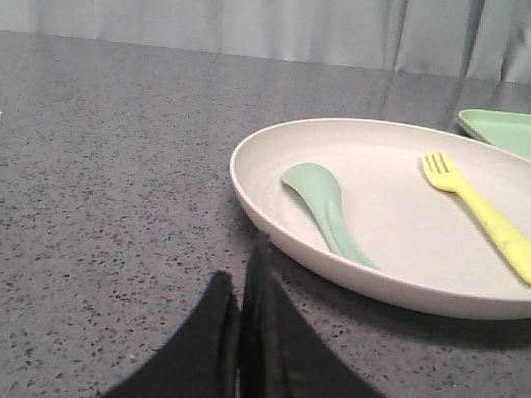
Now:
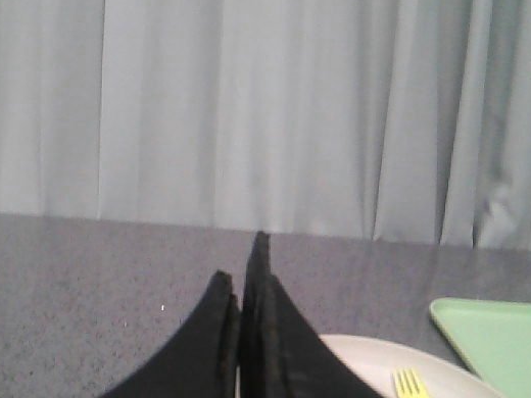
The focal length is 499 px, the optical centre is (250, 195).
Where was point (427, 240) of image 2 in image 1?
[452, 72]
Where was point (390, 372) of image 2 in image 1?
[417, 156]
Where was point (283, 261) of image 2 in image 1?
[297, 82]
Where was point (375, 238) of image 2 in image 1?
[397, 68]
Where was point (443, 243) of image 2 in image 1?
[469, 77]
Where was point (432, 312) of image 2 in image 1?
[460, 118]
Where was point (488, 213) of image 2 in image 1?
[522, 43]
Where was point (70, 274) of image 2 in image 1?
[68, 76]
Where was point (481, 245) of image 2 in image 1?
[509, 80]
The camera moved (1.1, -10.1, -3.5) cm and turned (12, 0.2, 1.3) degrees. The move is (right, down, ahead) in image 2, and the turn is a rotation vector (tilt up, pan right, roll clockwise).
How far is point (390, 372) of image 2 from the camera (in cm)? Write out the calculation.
Same point in image 1: (417, 156)
Lens distortion: small
With the camera's turn undone = (417, 156) rotated by (-12, -0.2, -1.3) degrees = (416, 257)
Disparity in y = 257 − 372 = -115 px
Pixels from centre = 257 − 195 = 62 px
Depth = (focal length × move down − pixels from centre × move ahead) / disparity = (499 × (-10.1) − 62 × (-3.5)) / (-115) = (-5039.9 − (-217)) / (-115) = -4822.9 / (-115) = 41.9 cm
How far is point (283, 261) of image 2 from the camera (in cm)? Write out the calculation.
Same point in image 1: (297, 82)
Lens distortion: small
With the camera's turn undone = (297, 82) rotated by (-12, -0.2, -1.3) degrees = (293, 187)
Disparity in y = 187 − 261 = -74 px
Pixels from centre = 187 − 195 = -8 px
Depth = (focal length × move down − pixels from centre × move ahead) / disparity = (499 × (-10.1) − (-8) × (-3.5)) / (-74) = (-5039.9 − 28) / (-74) = -5067.9 / (-74) = 68.5 cm
